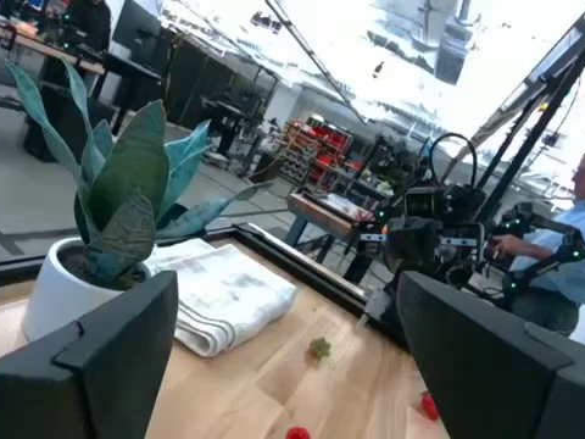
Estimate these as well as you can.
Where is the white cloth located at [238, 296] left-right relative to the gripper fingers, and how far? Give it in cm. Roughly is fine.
4 cm to the left.
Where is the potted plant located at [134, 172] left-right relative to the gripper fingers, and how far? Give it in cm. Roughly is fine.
10 cm to the left.
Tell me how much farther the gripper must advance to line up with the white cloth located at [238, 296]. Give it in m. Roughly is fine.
0.38 m.
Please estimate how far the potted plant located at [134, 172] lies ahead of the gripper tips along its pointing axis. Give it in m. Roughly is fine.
0.17 m.
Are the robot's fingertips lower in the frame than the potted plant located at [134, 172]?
Yes.
